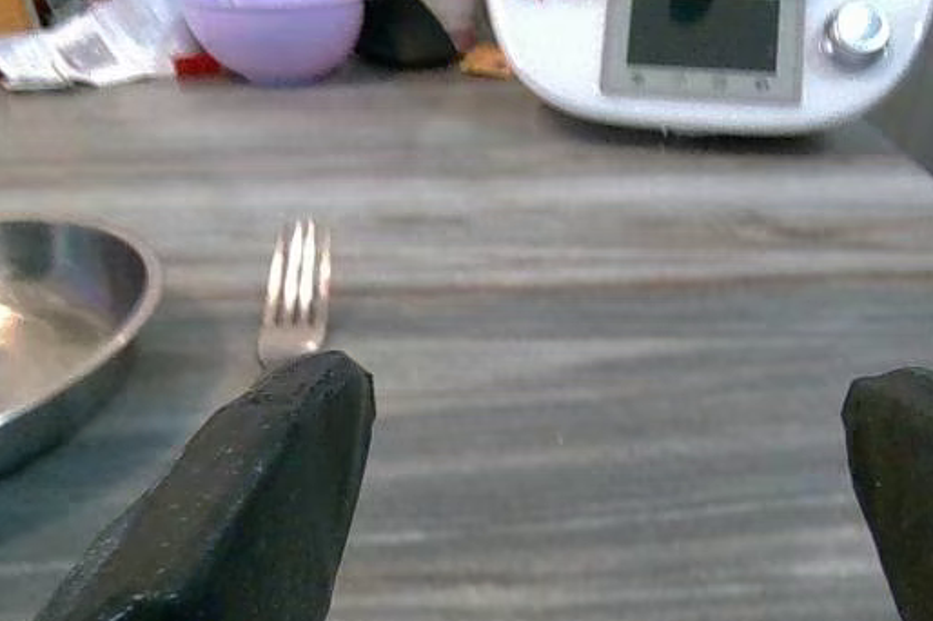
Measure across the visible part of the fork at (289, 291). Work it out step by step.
Actual size ≈ 2.6 cm
Edge pixels: (266, 288), (329, 296)
Size in pixels = sqrt((329 - 266)^2 + (296 - 288)^2) = 64 px
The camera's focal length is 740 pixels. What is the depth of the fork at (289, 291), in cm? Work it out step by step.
Depth = focal length * actual size / size in pixels = 740 * 2.6 / 64 = 30.1 cm
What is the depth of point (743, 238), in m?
0.349
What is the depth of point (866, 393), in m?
0.097
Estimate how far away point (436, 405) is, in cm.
23.5
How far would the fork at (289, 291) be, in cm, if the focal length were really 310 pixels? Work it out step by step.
Depth = focal length * actual size / size in pixels = 310 * 2.6 / 64 = 12.6 cm
